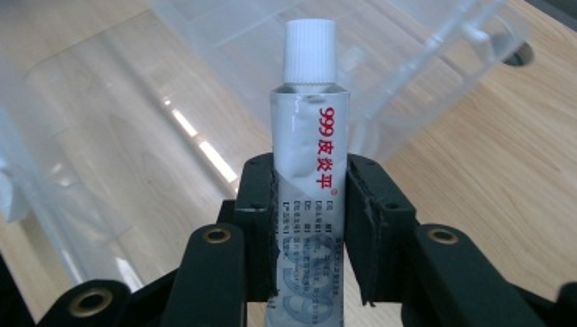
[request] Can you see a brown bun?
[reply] no
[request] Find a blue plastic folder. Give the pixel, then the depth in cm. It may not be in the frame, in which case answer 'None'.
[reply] None
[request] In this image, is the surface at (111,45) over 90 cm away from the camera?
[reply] no
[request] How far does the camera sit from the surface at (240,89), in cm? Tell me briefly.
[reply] Roughly 34.0 cm from the viewpoint.
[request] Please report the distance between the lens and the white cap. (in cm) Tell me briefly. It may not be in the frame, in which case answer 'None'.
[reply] Around 8.7 cm.
